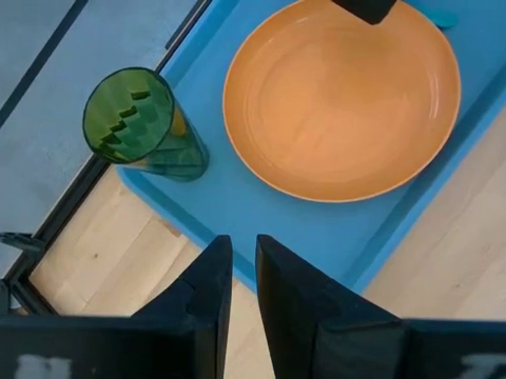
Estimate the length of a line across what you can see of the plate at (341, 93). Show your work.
Real span ≈ 24.7 cm
Opposite edges: (224, 99), (459, 103)
Apparent span = √((459 - 224)² + (103 - 99)²) = 235 px
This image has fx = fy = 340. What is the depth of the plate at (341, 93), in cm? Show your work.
Depth = focal length · real span / apparent span = 340 · 24.7 / 235 = 35.7 cm
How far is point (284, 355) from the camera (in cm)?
7.7
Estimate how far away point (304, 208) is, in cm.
39.5
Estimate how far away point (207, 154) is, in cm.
43.1
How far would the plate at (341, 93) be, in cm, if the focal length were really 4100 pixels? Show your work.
Depth = focal length · real span / apparent span = 4100 · 24.7 / 235 = 430.9 cm
